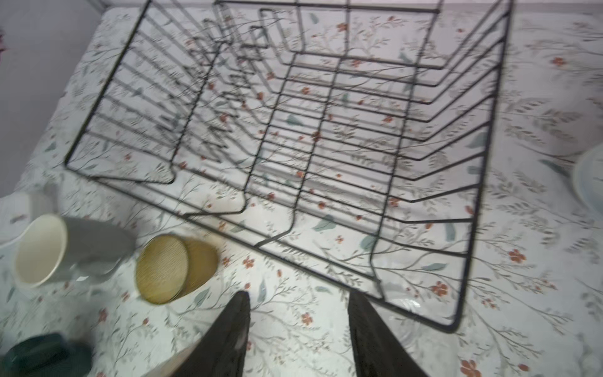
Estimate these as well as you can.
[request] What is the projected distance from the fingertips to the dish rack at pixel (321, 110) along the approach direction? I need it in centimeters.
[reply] Looks like 28.9 centimeters.
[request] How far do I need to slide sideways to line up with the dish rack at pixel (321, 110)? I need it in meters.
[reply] 0.033 meters to the right, more or less.
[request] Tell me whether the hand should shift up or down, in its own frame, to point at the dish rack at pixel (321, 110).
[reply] You'd move up.
